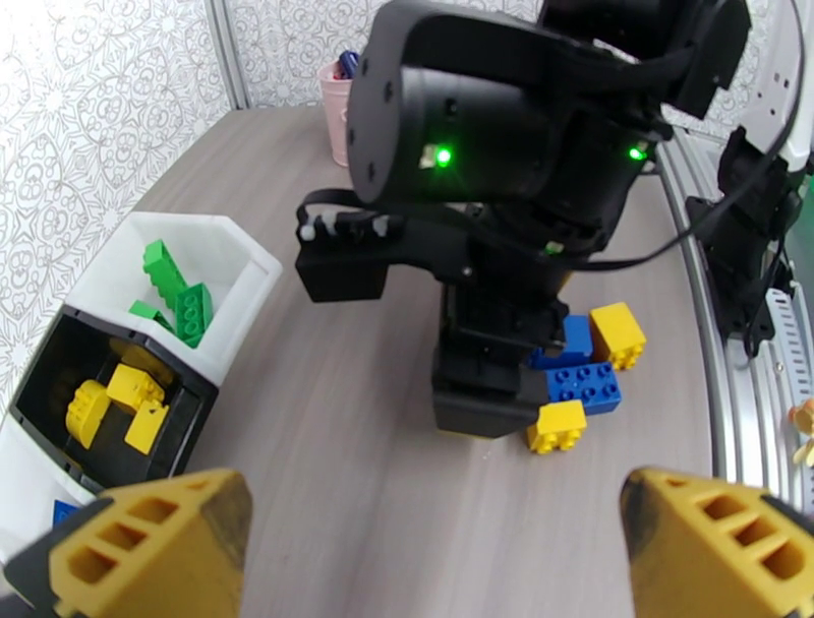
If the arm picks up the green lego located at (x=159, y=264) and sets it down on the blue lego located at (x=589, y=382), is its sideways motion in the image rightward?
yes
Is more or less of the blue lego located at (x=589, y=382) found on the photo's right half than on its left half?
more
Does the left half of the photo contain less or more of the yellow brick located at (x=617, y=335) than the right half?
less
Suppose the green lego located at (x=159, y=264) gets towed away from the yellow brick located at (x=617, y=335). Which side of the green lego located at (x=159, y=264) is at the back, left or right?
right
